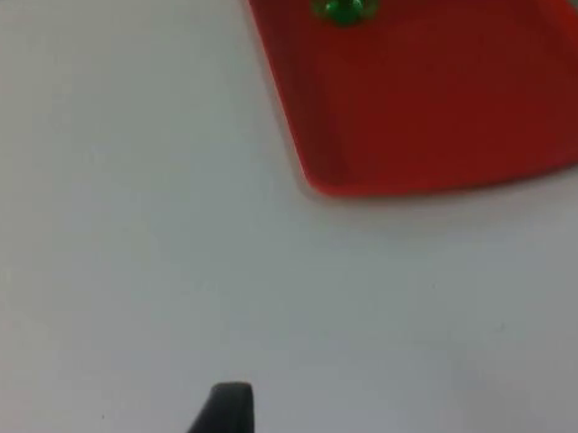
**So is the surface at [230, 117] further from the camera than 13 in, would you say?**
yes

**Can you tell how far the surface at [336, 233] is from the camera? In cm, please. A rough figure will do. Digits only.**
51

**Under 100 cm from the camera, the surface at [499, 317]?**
yes

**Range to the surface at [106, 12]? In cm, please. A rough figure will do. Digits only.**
69

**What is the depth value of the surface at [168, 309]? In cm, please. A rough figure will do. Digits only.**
48

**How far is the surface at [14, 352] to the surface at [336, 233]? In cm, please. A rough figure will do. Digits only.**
22

